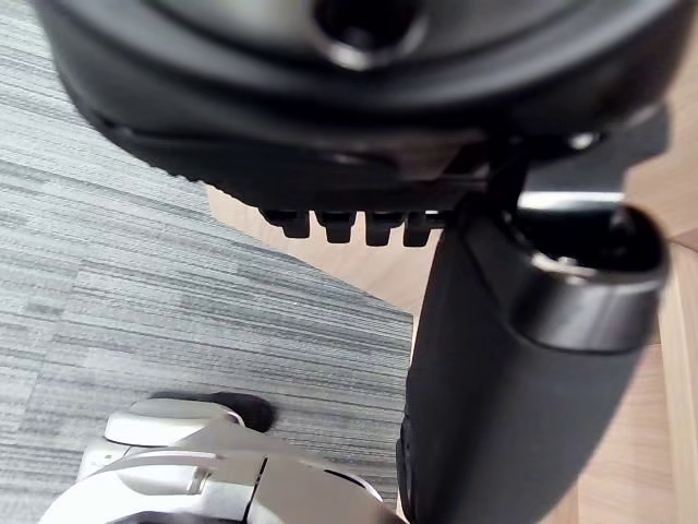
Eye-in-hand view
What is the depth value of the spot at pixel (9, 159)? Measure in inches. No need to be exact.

20 in

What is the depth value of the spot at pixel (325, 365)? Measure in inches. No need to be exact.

24 in

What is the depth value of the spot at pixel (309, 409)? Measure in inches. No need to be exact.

23 in

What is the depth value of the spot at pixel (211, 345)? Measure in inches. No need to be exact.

22 in

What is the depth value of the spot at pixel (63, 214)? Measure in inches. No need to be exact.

21 in

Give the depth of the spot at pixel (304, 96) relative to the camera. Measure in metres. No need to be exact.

0.04 m

